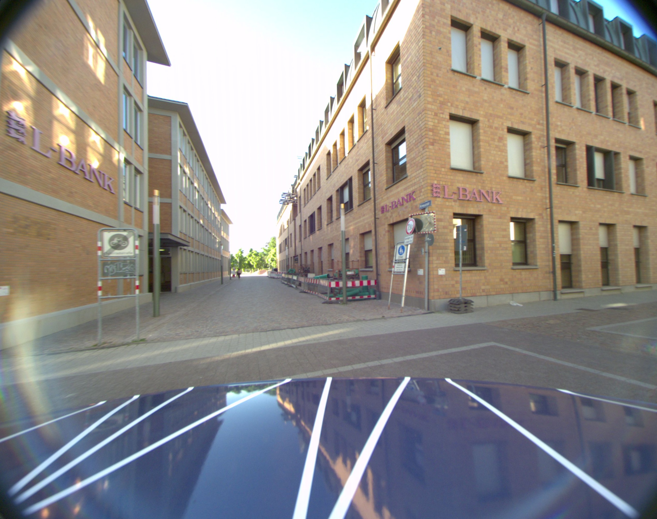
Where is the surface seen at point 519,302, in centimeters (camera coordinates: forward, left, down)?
(931, -766, 164)

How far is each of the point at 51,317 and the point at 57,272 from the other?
128 centimetres

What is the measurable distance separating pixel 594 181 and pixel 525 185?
5027mm

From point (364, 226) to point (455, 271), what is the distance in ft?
18.0

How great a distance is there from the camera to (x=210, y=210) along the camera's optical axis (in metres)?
30.9

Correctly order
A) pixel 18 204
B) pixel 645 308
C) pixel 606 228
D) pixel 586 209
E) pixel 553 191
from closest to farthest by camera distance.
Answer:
1. pixel 18 204
2. pixel 645 308
3. pixel 553 191
4. pixel 586 209
5. pixel 606 228

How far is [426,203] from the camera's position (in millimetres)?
8018

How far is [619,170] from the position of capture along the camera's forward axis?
12058 mm

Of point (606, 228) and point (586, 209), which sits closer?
point (586, 209)

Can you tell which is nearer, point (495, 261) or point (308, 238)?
point (495, 261)

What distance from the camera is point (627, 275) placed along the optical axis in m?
11.9

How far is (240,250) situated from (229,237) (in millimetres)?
26034

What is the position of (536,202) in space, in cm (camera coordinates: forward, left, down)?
(980, -877, -251)

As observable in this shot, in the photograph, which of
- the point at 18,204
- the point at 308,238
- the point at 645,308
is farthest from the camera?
the point at 308,238

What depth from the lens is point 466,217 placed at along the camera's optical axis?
878 cm

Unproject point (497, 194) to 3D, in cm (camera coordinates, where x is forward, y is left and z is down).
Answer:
(912, -664, -268)

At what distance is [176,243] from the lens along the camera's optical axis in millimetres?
14504

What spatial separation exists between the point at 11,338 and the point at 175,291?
12375mm

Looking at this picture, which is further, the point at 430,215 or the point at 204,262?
the point at 204,262

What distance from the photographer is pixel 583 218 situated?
10.9m

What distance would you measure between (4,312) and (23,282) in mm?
778

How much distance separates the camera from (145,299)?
37.5 feet

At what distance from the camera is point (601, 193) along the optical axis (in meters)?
11.3
